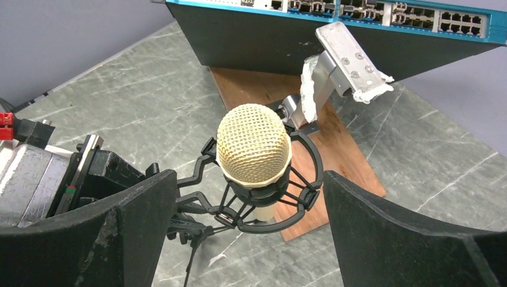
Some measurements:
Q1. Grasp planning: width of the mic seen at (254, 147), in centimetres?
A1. About 4.9 centimetres across.

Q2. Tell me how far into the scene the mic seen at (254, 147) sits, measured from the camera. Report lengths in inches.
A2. Somewhere near 6.2 inches.

